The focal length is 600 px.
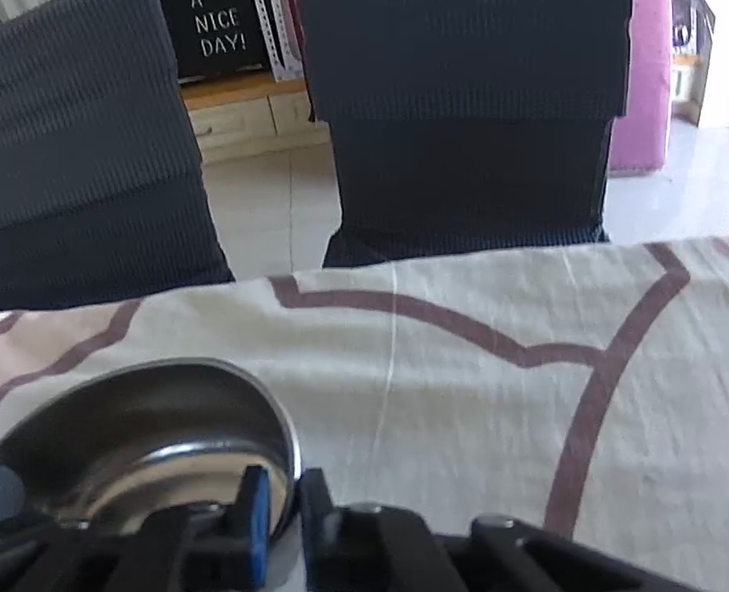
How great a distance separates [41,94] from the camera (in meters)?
0.557

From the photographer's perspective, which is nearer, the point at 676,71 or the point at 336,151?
the point at 336,151

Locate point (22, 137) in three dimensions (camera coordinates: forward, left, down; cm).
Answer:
(58.1, 38.0, -18.9)

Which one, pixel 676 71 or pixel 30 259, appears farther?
pixel 676 71

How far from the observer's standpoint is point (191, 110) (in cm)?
172.4

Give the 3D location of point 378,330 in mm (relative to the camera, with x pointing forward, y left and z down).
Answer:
(262, -6, 15)

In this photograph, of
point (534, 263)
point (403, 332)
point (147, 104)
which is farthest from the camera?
point (147, 104)

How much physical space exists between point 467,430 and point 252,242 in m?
1.359

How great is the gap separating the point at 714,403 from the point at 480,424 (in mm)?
103

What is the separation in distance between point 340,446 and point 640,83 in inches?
62.59

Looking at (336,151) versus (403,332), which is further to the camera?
(336,151)

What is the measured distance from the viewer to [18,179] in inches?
24.10

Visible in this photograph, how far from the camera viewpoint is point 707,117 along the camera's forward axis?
5.943 feet

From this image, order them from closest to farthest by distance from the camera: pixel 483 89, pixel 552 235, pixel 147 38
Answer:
pixel 147 38, pixel 483 89, pixel 552 235

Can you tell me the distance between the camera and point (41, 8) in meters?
0.506

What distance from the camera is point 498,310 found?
263 millimetres

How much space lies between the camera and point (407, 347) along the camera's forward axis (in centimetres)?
25.3

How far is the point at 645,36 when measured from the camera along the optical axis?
1.363m

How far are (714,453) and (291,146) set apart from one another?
176.6 centimetres

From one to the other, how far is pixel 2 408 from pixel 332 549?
0.229 meters

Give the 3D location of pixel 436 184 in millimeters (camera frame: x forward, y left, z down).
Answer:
(774, -97, -146)

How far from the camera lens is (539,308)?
26.2cm

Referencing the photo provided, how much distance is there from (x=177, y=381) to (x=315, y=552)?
0.343ft
